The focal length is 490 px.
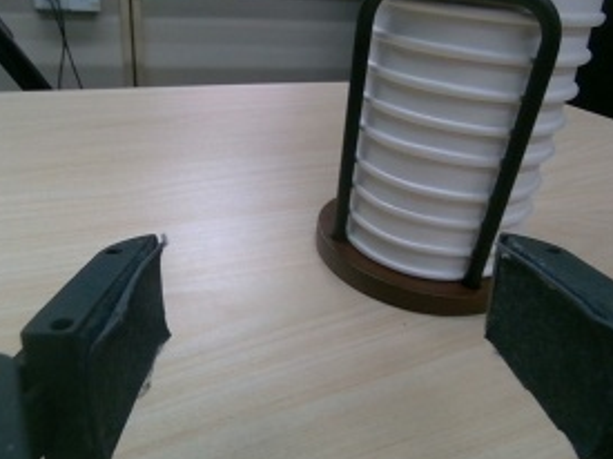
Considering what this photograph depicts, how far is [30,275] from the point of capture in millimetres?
204

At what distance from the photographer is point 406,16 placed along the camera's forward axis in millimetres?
179

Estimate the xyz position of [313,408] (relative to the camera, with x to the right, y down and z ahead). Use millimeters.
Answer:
(2, 61, 163)

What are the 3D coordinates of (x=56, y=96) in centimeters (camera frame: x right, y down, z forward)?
(-22.7, -12.0, 42.6)

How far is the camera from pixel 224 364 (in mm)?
175

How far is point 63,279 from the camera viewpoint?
0.205 m

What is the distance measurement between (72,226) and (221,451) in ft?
0.507

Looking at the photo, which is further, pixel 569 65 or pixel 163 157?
pixel 163 157

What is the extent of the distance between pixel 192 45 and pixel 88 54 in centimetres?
32.5

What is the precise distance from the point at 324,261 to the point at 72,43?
4.783 ft

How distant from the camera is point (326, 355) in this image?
18.5 cm

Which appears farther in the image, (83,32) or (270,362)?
(83,32)

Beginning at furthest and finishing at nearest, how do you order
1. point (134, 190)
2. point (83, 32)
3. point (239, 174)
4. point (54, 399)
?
point (83, 32)
point (239, 174)
point (134, 190)
point (54, 399)

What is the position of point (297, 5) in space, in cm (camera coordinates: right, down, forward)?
(-3.2, -75.8, 164.1)

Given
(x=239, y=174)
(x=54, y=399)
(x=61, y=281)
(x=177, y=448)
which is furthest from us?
(x=239, y=174)

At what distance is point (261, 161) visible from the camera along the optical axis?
34.6cm

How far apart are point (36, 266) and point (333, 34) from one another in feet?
5.627

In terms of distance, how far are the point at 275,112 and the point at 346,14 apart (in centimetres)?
145.2

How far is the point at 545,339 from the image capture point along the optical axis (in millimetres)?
86

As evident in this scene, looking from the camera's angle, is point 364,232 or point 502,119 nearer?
point 502,119

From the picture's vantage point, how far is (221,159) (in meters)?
0.341

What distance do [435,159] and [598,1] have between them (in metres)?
0.077

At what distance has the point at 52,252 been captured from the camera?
22.1 centimetres
